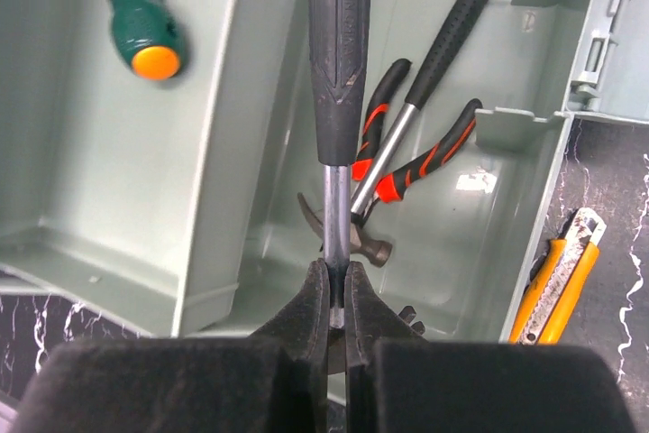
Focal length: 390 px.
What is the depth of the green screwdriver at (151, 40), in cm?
19.2
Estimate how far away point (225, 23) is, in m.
0.16
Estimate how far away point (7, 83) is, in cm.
21.5
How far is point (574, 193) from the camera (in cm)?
26.5
